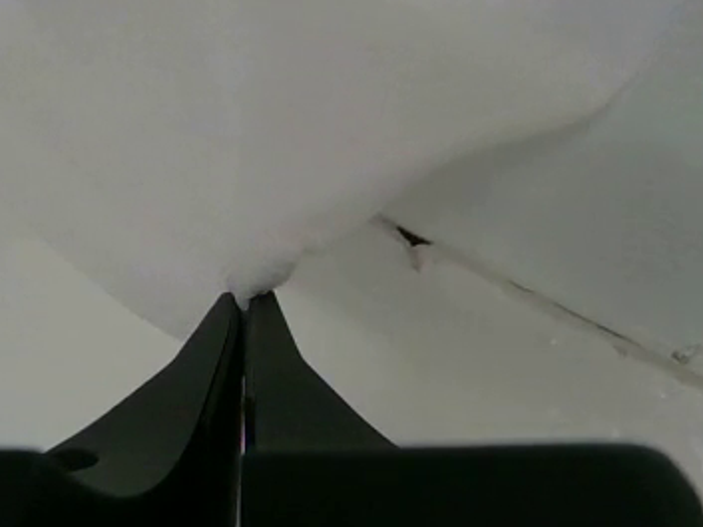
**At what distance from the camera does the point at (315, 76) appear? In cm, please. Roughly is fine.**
25 cm

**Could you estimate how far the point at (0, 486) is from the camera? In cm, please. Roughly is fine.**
3 cm

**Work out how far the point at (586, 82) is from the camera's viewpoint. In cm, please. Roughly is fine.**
21 cm

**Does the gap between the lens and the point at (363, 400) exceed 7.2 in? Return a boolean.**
true

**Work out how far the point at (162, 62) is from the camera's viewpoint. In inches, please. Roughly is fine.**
11 in

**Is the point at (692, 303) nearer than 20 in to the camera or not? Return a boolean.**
true

